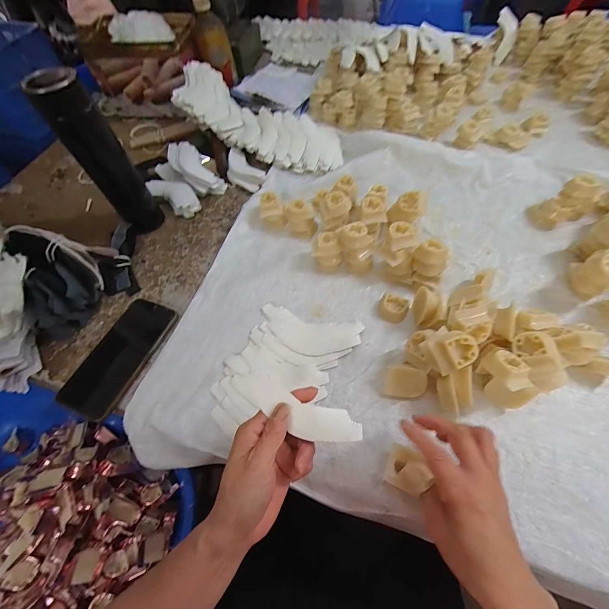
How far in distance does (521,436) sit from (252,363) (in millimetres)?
321

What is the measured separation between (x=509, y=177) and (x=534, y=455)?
45.8cm

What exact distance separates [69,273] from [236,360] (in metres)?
0.273

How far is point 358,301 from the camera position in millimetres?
420

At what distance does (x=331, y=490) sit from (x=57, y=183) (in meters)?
0.827

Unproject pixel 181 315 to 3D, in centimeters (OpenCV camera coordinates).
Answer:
(-18.0, 1.6, 42.2)

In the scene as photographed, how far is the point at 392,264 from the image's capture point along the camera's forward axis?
15.89 inches

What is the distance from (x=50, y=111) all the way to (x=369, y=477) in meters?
0.584

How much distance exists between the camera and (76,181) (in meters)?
0.616

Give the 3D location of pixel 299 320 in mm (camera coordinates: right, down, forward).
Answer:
(-8, 22, 407)

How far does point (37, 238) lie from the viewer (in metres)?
0.422

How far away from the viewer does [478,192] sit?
1.686 feet

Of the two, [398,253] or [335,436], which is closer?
[335,436]

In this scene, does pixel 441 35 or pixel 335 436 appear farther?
pixel 441 35

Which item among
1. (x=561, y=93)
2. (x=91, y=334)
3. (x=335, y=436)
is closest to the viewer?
(x=335, y=436)

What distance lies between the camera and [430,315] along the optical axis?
0.370 metres

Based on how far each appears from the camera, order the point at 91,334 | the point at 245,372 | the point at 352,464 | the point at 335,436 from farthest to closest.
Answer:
the point at 91,334 → the point at 245,372 → the point at 352,464 → the point at 335,436

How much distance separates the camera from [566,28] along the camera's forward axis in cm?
64.9

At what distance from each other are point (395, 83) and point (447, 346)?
554 mm

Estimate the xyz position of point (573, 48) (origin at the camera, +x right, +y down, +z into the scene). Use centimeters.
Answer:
(61.2, -58.2, 65.4)

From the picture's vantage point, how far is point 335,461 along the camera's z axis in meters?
0.317

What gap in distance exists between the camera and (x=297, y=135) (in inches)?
22.79
